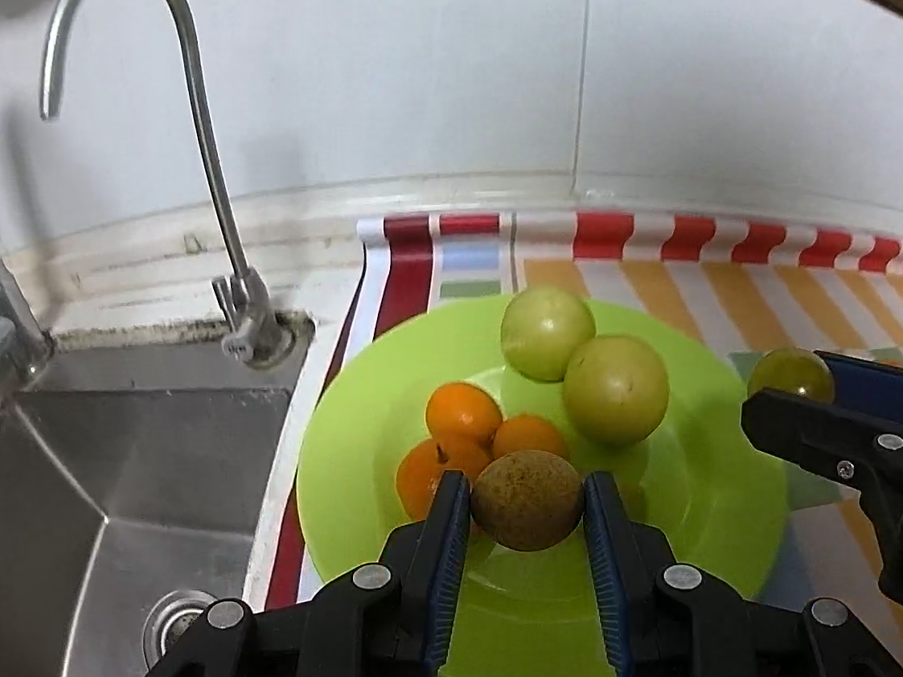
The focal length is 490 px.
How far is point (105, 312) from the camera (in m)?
0.32
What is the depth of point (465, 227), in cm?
33.5
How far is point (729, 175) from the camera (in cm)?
35.0
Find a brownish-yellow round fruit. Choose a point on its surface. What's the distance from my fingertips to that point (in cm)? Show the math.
Where the fingertips would meet: at (525, 488), depth ≈ 13.1 cm
Brownish-yellow round fruit: at (524, 503), depth ≈ 11.1 cm
Ahead = object depth - fingertip depth = 11.1 - 13.1 = -2.0 cm
Right of the fingertips ≈ 0.0 cm
Down from the fingertips ≈ -0.2 cm
Distance = sqrt(ahead^2 + right^2 + down^2) = sqrt((-2.0)^2 + 0.0^2 + (-0.2)^2) = 2.0 cm
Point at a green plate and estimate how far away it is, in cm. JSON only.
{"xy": [524, 638], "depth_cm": 15.4}
